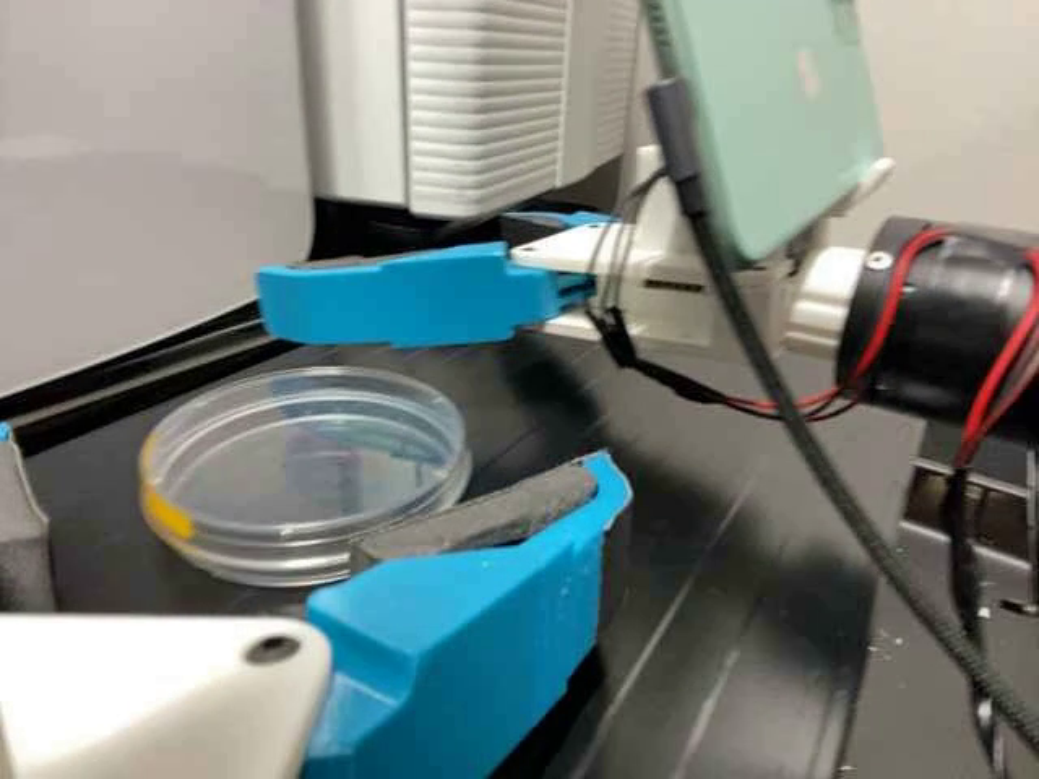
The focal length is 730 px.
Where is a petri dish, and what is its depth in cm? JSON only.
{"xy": [309, 463], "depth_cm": 21.2}
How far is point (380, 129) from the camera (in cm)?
37.8
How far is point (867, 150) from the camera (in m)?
0.23
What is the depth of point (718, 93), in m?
0.14
